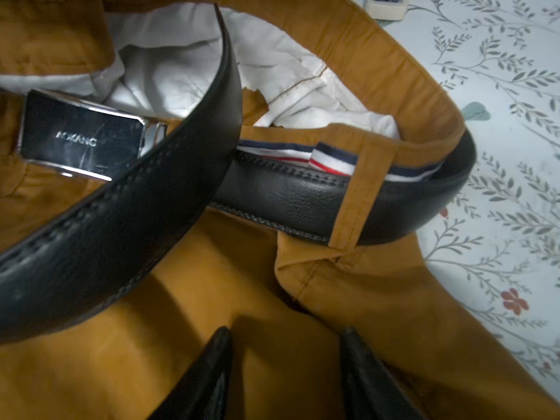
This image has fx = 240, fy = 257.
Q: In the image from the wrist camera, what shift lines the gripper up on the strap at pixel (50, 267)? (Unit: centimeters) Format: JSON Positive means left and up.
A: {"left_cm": 5.4, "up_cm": 5.2}
